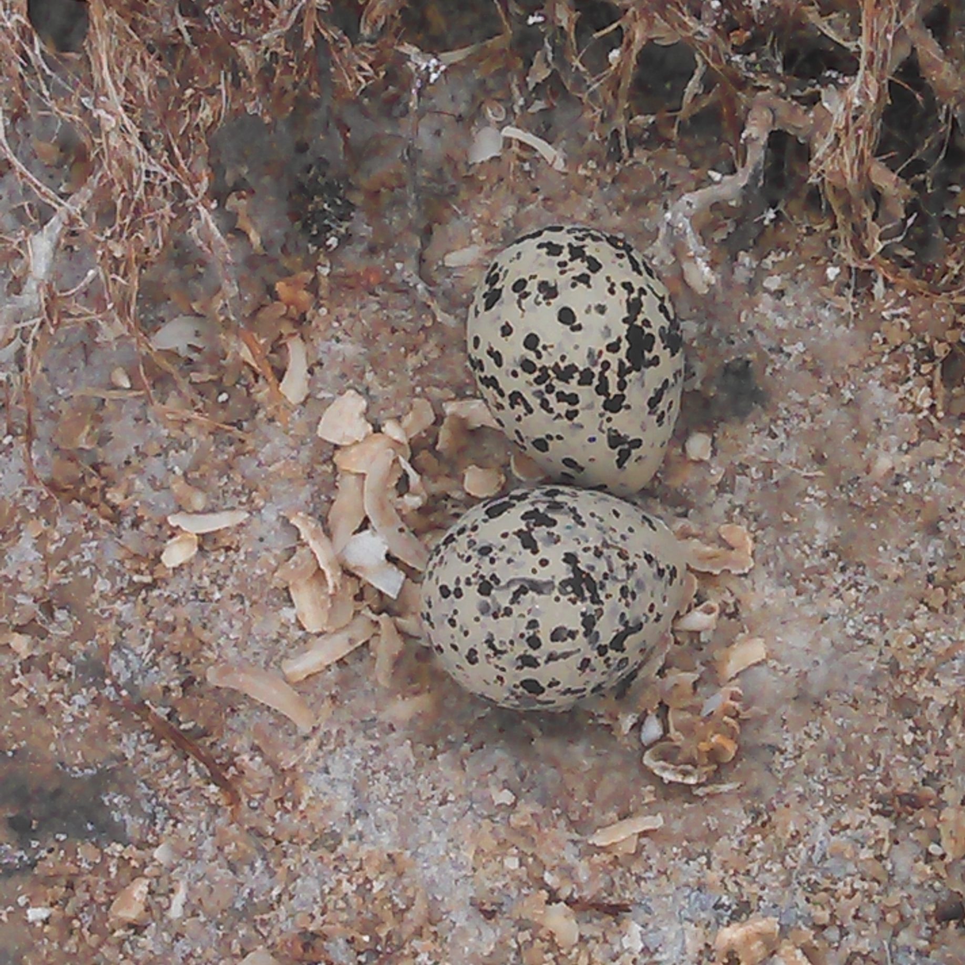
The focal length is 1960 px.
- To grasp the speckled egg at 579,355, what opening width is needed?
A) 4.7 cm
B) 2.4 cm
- B
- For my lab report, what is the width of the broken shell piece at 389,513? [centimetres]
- 0.4 cm
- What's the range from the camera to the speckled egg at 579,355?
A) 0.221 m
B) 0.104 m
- A
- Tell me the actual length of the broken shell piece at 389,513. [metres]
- 0.014 m
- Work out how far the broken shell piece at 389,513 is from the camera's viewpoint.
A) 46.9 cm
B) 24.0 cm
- B
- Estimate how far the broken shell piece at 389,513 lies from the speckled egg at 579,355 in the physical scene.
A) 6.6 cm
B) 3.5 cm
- B
